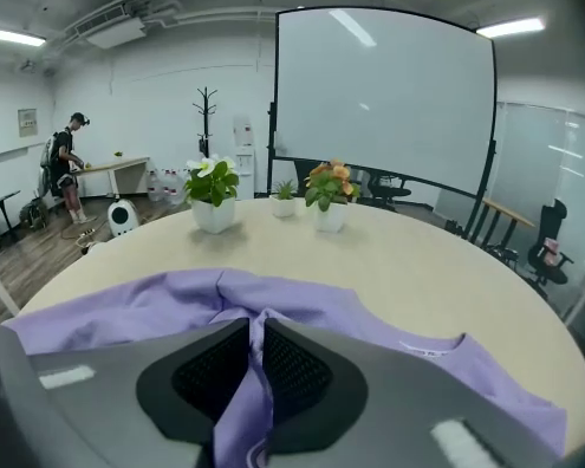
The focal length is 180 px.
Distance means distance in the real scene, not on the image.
Straight-line distance, the spot at pixel <229, 71> to the spot at pixel <274, 327>: 126.7 inches.
The camera is separated from the spot at pixel <417, 203> by 141.8 inches.
In this image, the depth of the spot at pixel <134, 162> is roughly 75.8 inches.
In camera coordinates, the spot at pixel <274, 327> has a depth of 3.8 inches.
The spot at pixel <369, 332> appears at a camera distance of 6.5 inches.
The 3D distance between the spot at pixel <290, 218> and the spot at pixel <227, 190> comes to 7.0 inches.
Seen from the camera, of the spot at pixel <229, 71> and the spot at pixel <290, 218> the further one is the spot at pixel <229, 71>.
The distance between the lens and the spot at pixel <227, 190> is 11.6 inches.
